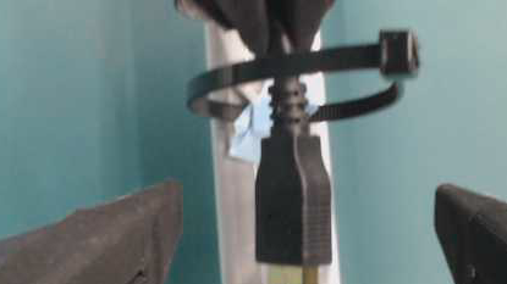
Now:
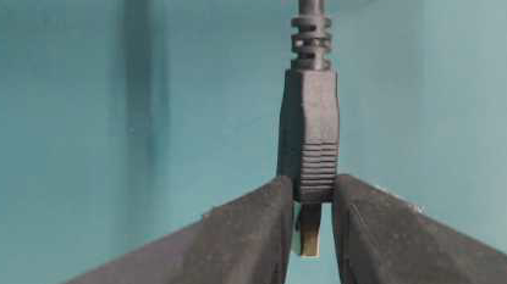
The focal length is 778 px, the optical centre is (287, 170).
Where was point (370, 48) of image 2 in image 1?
out of view
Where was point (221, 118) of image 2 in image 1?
out of view
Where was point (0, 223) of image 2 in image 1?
out of view
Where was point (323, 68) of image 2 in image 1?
moved
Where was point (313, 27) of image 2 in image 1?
moved
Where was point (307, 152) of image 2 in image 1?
moved
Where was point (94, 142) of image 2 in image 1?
out of view
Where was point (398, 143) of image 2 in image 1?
out of view
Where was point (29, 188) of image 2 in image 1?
out of view
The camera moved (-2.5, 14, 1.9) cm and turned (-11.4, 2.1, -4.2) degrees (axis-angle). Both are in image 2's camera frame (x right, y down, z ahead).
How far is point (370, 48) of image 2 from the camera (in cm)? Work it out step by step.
In image 1: out of view, so can't triangulate
Depth by eye ≈ 21.6 cm
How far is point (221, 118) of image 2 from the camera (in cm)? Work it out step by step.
In image 1: out of view, so can't triangulate
Depth by eye ≈ 21.4 cm
